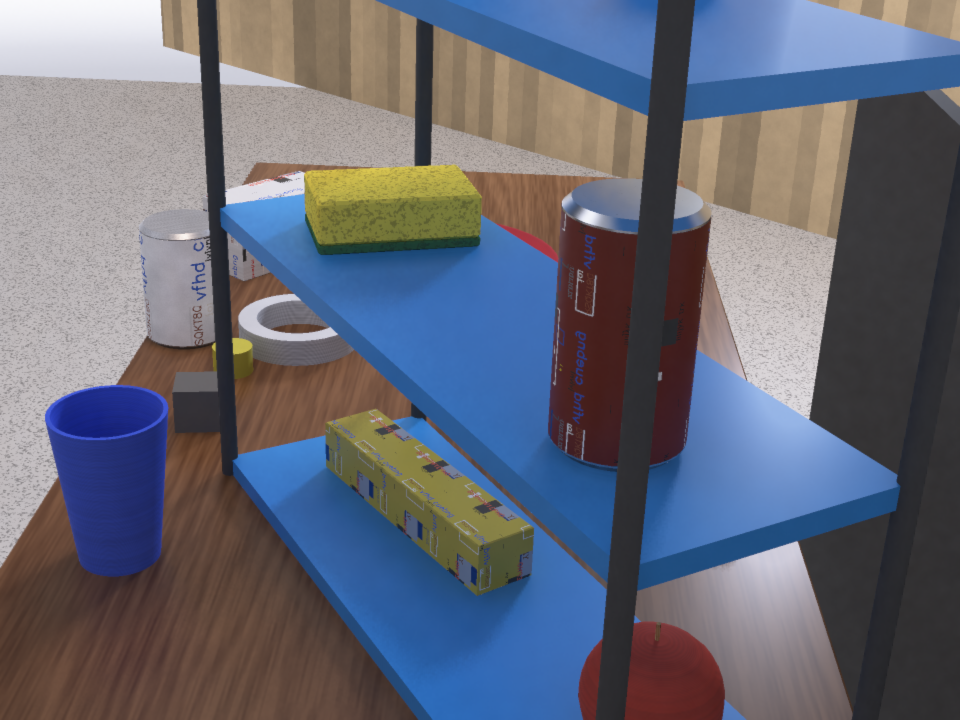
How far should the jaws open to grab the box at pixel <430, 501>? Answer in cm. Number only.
5.6
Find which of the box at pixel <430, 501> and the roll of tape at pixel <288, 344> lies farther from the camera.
roll of tape
